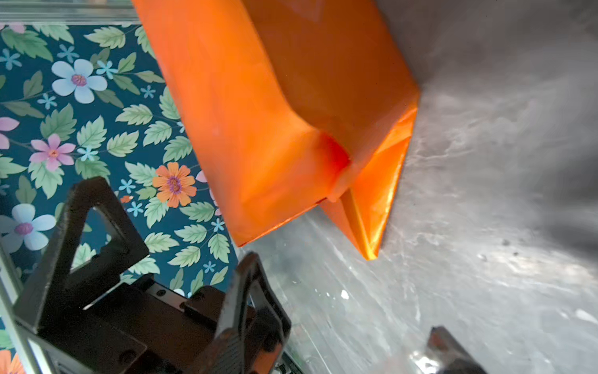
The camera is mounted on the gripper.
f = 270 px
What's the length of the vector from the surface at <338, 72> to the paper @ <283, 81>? Best guess: 2.3 centimetres.
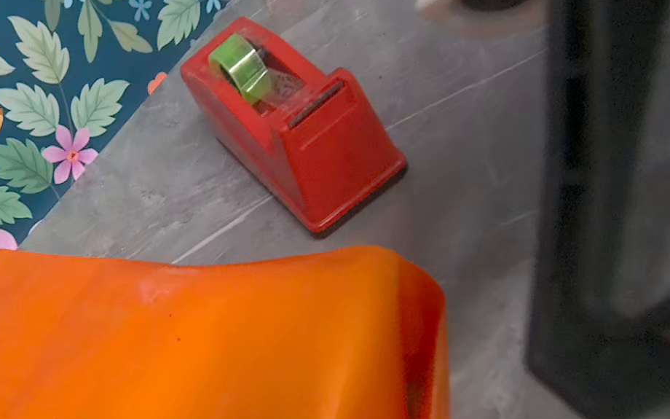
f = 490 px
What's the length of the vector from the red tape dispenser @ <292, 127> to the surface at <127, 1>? Best guess: 37.2 centimetres.
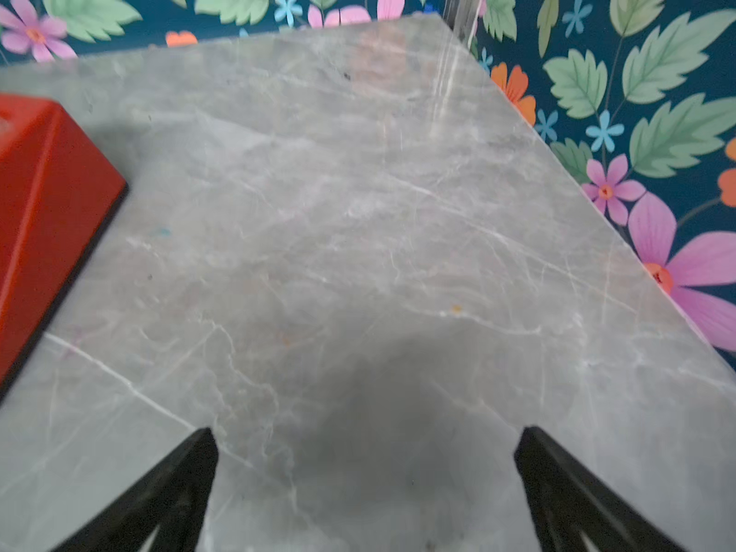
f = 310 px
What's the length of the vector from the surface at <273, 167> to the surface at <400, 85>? Best guess: 15.4 centimetres.
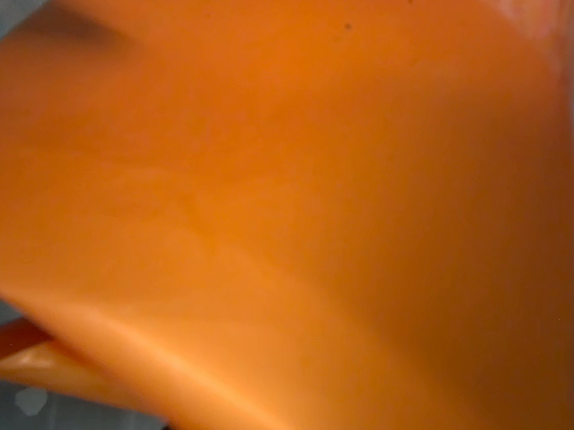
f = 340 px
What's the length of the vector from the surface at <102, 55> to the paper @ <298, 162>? Best guess: 5.7 centimetres.
